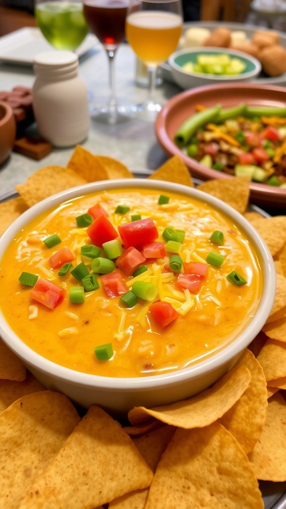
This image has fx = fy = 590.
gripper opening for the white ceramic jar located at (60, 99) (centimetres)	5
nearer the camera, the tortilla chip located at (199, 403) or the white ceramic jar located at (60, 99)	tortilla chip
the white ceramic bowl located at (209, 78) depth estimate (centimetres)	67
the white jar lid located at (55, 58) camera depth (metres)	0.57
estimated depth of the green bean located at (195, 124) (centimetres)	61
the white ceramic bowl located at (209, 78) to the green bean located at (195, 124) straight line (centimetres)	10
